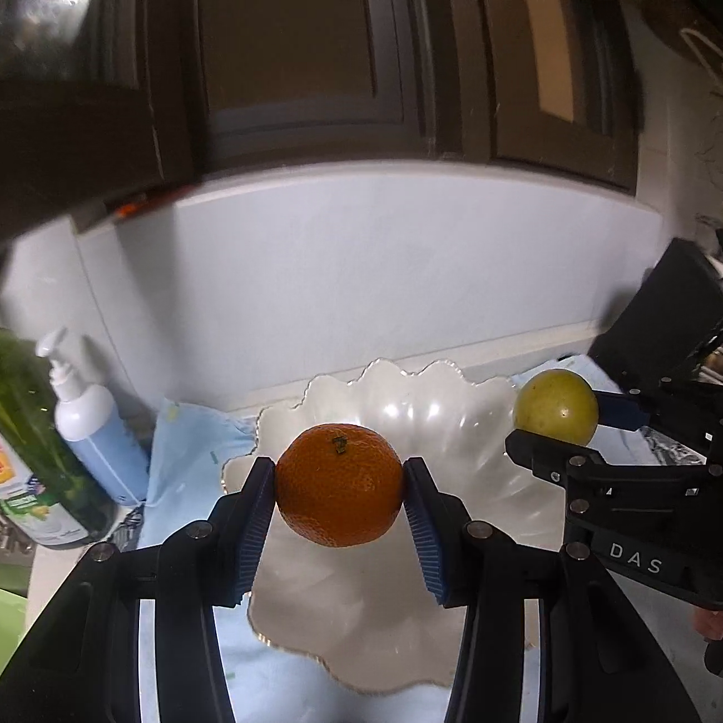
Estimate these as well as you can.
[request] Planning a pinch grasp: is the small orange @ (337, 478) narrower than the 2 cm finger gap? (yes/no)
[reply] No.
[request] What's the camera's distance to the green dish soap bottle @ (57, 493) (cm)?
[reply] 20.4 cm.
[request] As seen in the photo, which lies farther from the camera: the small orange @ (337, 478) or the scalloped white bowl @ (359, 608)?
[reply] The scalloped white bowl.
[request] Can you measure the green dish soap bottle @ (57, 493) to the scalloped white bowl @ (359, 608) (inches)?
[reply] 10.3 in.
